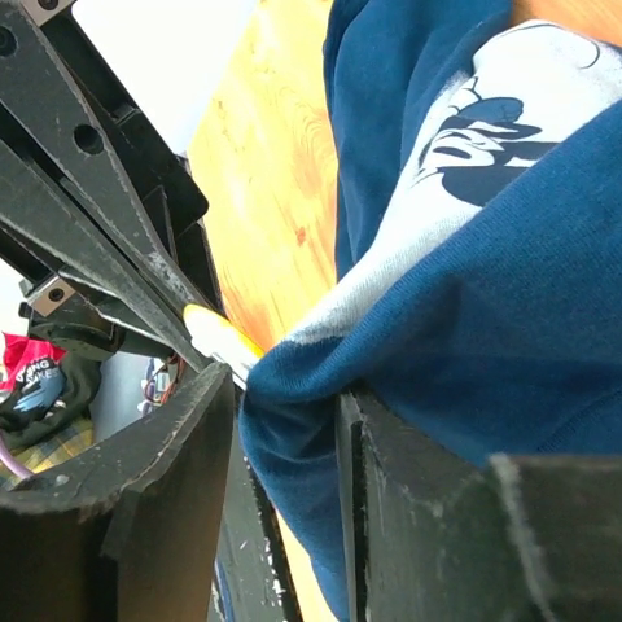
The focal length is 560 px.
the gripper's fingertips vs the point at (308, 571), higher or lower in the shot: higher
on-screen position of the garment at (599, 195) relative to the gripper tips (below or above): above
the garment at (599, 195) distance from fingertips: 9cm
